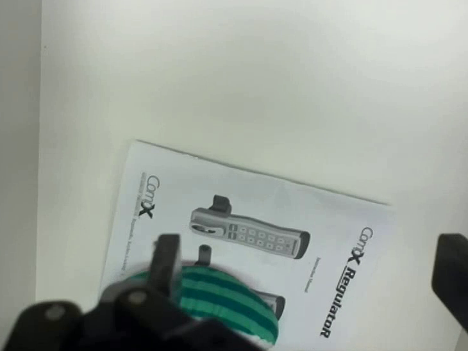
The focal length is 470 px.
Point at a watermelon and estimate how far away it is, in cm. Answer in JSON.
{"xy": [226, 298], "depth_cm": 35.8}
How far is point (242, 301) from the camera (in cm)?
36.1
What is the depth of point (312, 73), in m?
0.34
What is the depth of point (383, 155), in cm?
35.6
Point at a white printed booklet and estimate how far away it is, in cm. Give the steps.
Position in the image: (342, 214)
Endpoints: (113, 221), (367, 288)
Apparent size = √((367 - 113)² + (288 - 221)²) = 263 px
True size ≈ 21.6 cm
Depth = focal length · true size / apparent size = 470 · 21.6 / 263 = 38.6 cm
